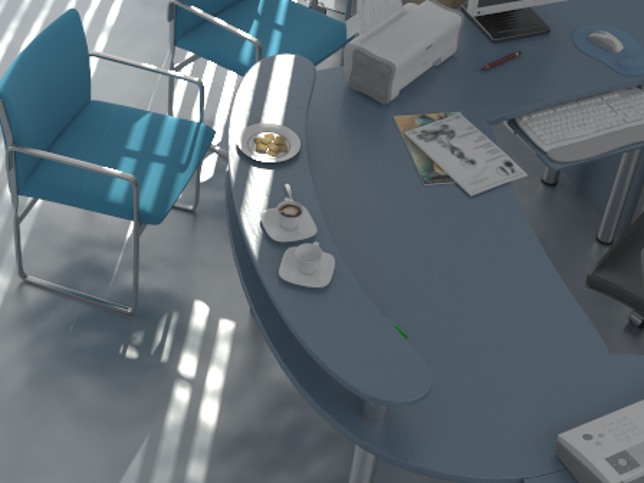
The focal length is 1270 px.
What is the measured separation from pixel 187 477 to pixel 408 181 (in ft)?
3.31

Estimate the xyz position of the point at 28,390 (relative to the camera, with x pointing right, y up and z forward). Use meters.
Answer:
(-0.84, -0.42, 3.72)

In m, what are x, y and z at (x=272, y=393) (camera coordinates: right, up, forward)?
(-0.14, -0.44, 3.79)

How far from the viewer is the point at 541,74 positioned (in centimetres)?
381

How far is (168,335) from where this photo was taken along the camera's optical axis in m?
3.92

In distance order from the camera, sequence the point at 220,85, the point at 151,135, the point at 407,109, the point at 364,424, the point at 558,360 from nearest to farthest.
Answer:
the point at 364,424
the point at 558,360
the point at 407,109
the point at 151,135
the point at 220,85

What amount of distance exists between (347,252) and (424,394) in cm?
59

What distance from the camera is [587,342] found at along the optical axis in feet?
9.83

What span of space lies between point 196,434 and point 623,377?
1292 millimetres

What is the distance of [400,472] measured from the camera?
3.62 metres

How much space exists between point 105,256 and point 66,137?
16.6 inches

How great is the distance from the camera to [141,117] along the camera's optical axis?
4.04 m

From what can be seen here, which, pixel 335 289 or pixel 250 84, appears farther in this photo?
pixel 250 84

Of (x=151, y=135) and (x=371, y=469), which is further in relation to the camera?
(x=151, y=135)

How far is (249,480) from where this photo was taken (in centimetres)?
356

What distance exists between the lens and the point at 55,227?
4219mm

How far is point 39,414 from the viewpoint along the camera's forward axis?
366cm

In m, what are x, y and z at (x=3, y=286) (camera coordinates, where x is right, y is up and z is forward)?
(-0.98, -0.14, 4.00)

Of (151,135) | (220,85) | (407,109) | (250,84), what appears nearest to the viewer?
(250,84)

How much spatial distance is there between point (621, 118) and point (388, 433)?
1485mm

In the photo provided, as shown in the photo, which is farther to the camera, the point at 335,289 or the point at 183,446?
the point at 183,446

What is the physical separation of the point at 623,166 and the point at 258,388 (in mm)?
1422

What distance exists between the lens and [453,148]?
348 centimetres
